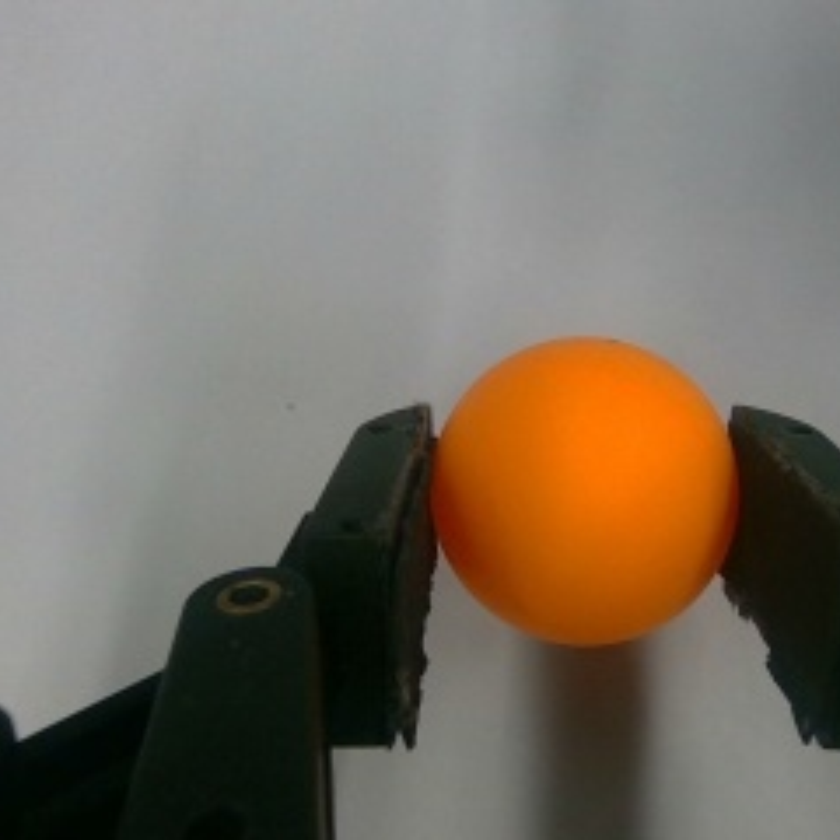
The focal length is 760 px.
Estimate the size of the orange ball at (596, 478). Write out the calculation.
True size: about 3.4 cm
Edge pixels: (478, 597), (691, 384)
Size in pixels = sqrt((691 - 478)^2 + (597 - 384)^2) = 301 px
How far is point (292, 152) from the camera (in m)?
0.179
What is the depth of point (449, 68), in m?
0.183
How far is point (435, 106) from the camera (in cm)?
18.0
